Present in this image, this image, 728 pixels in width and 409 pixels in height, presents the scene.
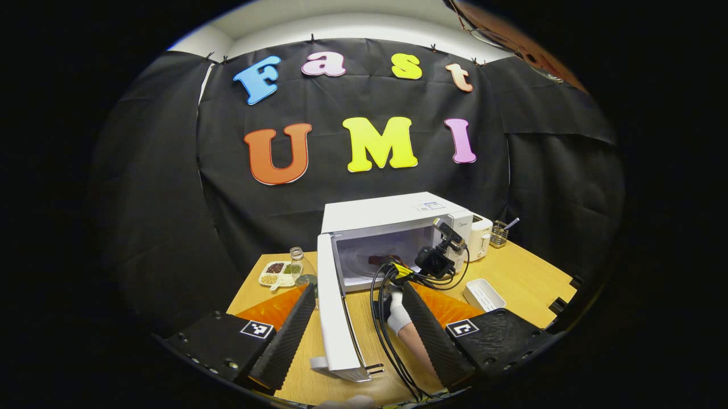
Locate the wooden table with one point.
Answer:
(529, 284)

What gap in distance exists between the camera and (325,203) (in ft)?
2.539

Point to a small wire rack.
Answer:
[499, 233]

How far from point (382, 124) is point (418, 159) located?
26.0 centimetres

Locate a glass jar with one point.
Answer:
(296, 254)

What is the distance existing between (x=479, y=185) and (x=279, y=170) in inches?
41.15

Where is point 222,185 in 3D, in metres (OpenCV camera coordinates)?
(-0.622, -0.114, 0.630)

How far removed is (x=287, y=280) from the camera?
0.503 metres

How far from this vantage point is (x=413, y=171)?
0.830 meters

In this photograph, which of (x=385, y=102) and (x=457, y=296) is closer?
(x=457, y=296)

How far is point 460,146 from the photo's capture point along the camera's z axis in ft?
2.698

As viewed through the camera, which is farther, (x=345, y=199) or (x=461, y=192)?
(x=461, y=192)

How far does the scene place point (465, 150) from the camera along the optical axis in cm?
83.0

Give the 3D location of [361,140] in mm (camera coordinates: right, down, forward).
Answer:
(-1, -345, 766)

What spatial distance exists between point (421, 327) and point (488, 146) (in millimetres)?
1137

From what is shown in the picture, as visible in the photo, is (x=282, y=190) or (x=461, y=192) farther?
(x=461, y=192)

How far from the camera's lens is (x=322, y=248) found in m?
0.325

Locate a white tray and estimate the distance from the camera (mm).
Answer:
[483,294], 366 mm

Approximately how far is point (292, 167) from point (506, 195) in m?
1.247

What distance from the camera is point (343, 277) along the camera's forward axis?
0.499m

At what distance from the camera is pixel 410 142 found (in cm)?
80.3

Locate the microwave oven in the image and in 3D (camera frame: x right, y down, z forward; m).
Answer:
(392, 238), at (0.112, 0.127, 0.641)
